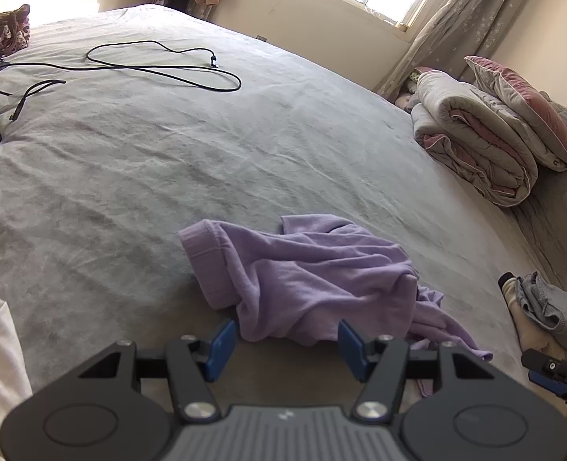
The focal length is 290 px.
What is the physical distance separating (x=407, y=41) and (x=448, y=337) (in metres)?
2.383

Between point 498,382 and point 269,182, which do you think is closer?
point 498,382

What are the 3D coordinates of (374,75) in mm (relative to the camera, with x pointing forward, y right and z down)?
(2059, 721, -1260)

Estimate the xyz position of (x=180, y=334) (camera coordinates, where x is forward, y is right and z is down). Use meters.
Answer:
(0.188, -0.073, 0.071)

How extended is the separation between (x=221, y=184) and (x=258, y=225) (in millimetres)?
67

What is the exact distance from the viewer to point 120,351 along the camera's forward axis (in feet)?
0.269

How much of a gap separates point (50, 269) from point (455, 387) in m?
0.247

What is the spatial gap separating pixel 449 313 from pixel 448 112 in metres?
0.746

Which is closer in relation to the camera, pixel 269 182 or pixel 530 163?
pixel 269 182

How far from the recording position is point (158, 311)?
0.192 meters

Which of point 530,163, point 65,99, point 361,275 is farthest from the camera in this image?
point 530,163

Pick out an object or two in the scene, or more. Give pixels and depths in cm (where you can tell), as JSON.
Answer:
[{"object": "rolled duvet", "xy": [473, 147], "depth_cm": 83.0}, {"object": "grey bed", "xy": [171, 166], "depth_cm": 30.9}, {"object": "crumpled purple garment", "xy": [308, 276], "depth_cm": 22.0}, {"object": "black cable", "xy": [163, 67]}, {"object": "patterned bag", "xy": [2, 28]}]

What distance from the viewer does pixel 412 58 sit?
69.31 inches

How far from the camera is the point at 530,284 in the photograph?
394 millimetres

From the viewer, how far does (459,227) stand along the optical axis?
1.789 feet

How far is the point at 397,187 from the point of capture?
0.532 m

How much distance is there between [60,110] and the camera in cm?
30.1

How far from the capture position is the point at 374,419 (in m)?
0.054
